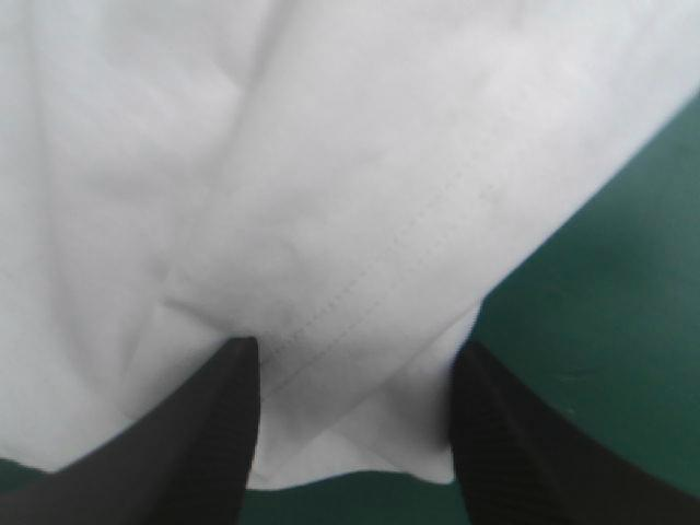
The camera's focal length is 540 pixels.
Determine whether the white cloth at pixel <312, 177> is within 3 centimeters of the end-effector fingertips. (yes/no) No.
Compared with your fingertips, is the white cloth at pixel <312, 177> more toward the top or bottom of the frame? Top.
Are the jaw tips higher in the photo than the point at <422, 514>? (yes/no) Yes.
